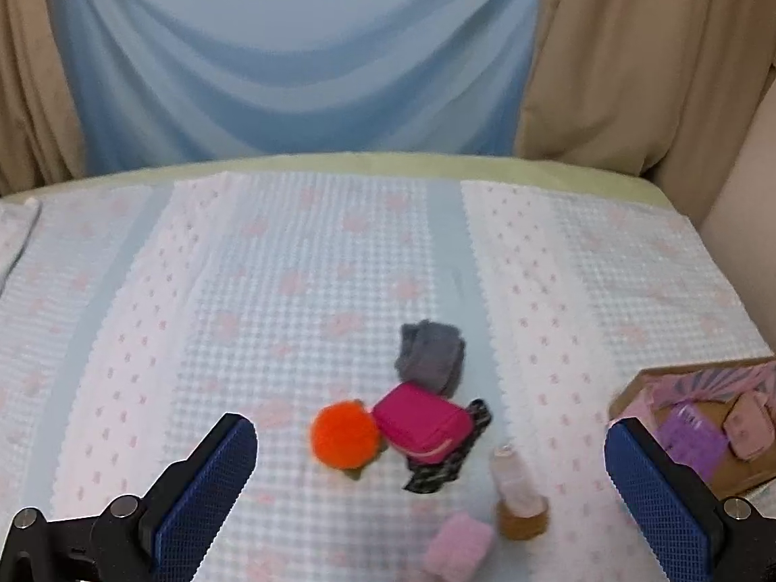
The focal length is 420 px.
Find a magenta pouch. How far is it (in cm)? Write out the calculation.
Pixel: (419, 422)
Opposite edges: (394, 447), (443, 398)
Size in the image = √((443 - 394)² + (447 - 398)²) = 69 px
Physical size ≈ 7.0 cm
Depth = focal length × physical size / size in the image = 420 × 7.0 / 69 = 42.6 cm
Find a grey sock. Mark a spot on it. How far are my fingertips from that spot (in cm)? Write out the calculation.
Where the fingertips would meet: at (430, 424), depth ≈ 13.1 cm
Grey sock: at (430, 358), depth ≈ 44.5 cm
Ahead = object depth - fingertip depth = 44.5 - 13.1 = 31.4 cm
Right of the fingertips ≈ 0.0 cm
Down from the fingertips ≈ 1.2 cm
Straight-line distance = √(ahead² + right² + down²) = √(31.4² + 0.0² + 1.2²) = 31.4 cm
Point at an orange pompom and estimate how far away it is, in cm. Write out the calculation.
Pixel: (344, 435)
Opposite edges: (328, 406), (359, 469)
Size in the image = √((359 - 328)² + (469 - 406)²) = 70 px
Physical size ≈ 7.3 cm
Depth = focal length × physical size / size in the image = 420 × 7.3 / 70 = 43.8 cm
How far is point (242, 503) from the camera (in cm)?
38.1
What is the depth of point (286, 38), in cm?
75.6
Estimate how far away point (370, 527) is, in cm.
38.7
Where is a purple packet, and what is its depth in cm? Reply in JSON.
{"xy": [693, 441], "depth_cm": 42.4}
